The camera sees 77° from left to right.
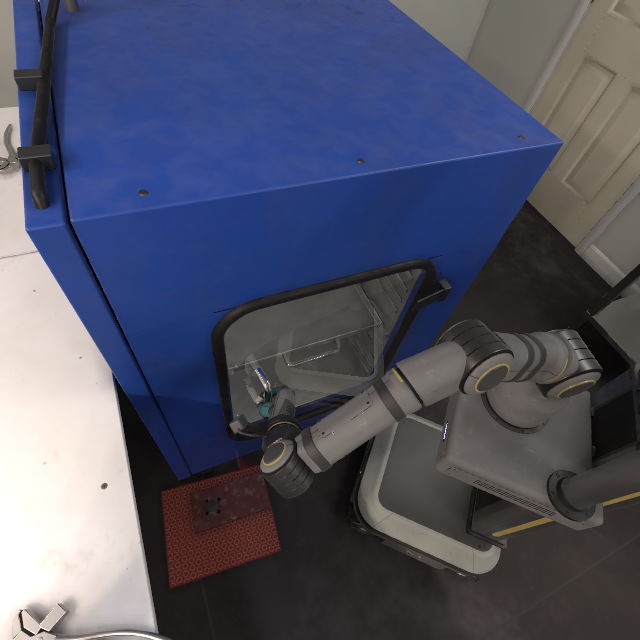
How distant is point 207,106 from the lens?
2.078 ft

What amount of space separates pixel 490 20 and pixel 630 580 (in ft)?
10.201

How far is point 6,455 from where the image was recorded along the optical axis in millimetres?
673

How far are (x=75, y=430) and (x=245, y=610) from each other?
2.999ft

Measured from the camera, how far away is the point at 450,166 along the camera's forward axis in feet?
2.115

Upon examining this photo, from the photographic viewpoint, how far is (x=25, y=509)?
2.076 feet

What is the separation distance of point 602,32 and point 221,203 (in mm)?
2565

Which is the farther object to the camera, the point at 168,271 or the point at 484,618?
the point at 484,618

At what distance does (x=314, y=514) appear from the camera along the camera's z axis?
1.436m

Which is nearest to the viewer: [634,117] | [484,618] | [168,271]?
[168,271]

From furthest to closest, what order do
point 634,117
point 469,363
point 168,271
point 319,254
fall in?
point 634,117
point 319,254
point 168,271
point 469,363

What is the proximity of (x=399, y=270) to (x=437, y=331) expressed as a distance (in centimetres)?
45.5

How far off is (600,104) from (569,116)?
0.590ft

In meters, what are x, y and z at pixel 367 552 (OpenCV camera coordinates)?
(0.164, 0.801, 1.388)

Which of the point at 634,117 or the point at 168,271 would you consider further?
the point at 634,117

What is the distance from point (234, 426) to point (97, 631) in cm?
32.7

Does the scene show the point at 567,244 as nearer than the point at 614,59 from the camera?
No

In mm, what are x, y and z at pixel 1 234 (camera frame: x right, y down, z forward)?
(-745, -200, 942)

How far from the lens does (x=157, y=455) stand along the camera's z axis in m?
1.483

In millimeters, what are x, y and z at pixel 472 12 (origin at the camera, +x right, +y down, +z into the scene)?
(987, -1991, 2608)

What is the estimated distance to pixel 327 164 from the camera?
1.919ft

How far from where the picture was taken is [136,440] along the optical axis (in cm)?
150.4

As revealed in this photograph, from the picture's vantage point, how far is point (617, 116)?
2101 millimetres
